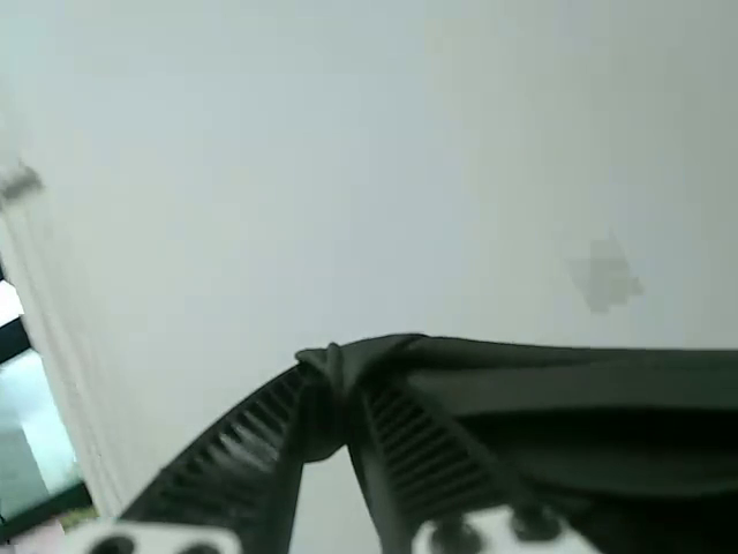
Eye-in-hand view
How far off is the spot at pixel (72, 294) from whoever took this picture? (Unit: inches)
19.1

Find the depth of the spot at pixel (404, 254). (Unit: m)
0.474

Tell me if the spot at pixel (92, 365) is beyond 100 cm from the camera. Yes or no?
No.

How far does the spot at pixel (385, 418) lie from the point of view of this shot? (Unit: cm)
10.7

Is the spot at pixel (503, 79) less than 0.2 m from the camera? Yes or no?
No.

